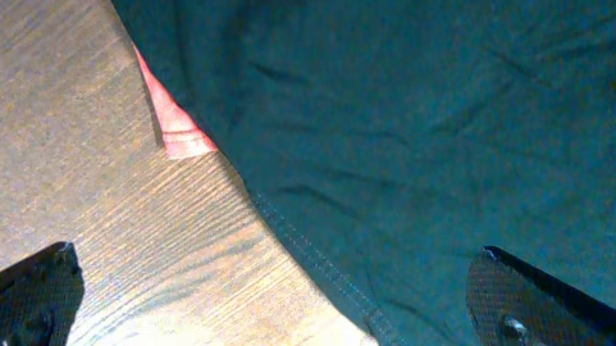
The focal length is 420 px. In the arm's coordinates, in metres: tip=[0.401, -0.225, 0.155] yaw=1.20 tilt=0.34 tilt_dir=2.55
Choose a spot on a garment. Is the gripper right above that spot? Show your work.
Garment: at (413, 40)
Going straight down, the gripper lands at: (255, 149)
Error right in the picture: about 0.087 m
Error up in the picture: about 0.063 m
Picture right, in the arm's axes = (cos(yaw), sin(yaw)) = (cos(1.20), sin(1.20)) = (0.362, 0.932)
Picture up, in the arm's axes = (-sin(yaw), cos(yaw)) = (-0.932, 0.362)
Move = error right * picture right + error up * picture up = 0.087 * (0.362, 0.932) + 0.063 * (-0.932, 0.362) = (-0.027, 0.104) m
Target = tip + move = (0.401, -0.225) + (-0.027, 0.104) = (0.374, -0.121) m
Length of the move = sqrt((-0.027)^2 + 0.104^2) = 0.107 m
Lined up (within 0.02 m)? 0.107 >= 0.02, so no
